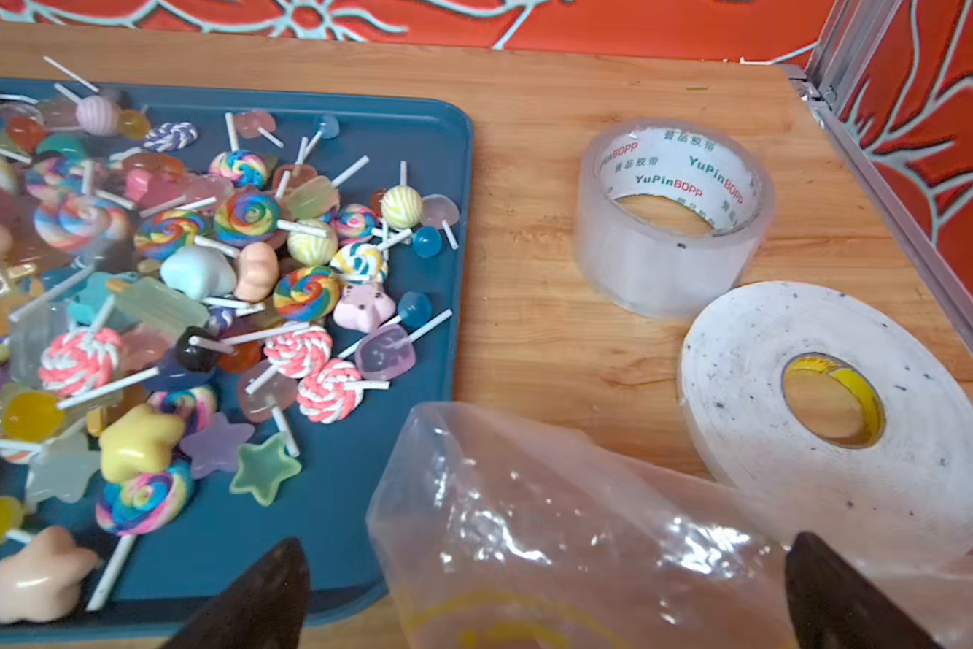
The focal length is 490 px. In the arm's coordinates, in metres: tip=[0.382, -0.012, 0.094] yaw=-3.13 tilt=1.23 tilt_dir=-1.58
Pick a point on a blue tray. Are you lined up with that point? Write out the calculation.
Blue tray: at (187, 560)
Going straight down, the gripper lands at: (539, 644)
Gap right in the picture: about -0.113 m
Gap up in the picture: about 0.017 m
Picture right, in the arm's axes = (cos(yaw), sin(yaw)) = (cos(-3.13), sin(-3.13)) = (-1.000, -0.012)
Picture up, in the arm's axes = (-sin(yaw), cos(yaw)) = (0.012, -1.000)
Move = gap right * picture right + gap up * picture up = -0.113 * (-1.000, -0.012) + 0.017 * (0.012, -1.000) = (0.113, -0.016) m
Target = tip + move = (0.382, -0.012) + (0.113, -0.016) = (0.495, -0.028) m
Length of the move = sqrt(0.113^2 + (-0.016)^2) = 0.114 m
Lined up (within 0.02 m)? 0.114 >= 0.02, so no
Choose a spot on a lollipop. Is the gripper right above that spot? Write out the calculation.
Lollipop: at (309, 289)
Going straight down, the gripper lands at: (539, 644)
Gap right in the picture: about -0.100 m
Gap up in the picture: about 0.109 m
Picture right, in the arm's axes = (cos(yaw), sin(yaw)) = (cos(-3.13), sin(-3.13)) = (-1.000, -0.012)
Picture up, in the arm's axes = (-sin(yaw), cos(yaw)) = (0.012, -1.000)
Move = gap right * picture right + gap up * picture up = -0.100 * (-1.000, -0.012) + 0.109 * (0.012, -1.000) = (0.101, -0.108) m
Target = tip + move = (0.382, -0.012) + (0.101, -0.108) = (0.483, -0.120) m
Length of the move = sqrt(0.101^2 + (-0.108)^2) = 0.148 m
Lined up (within 0.02 m)? 0.148 >= 0.02, so no
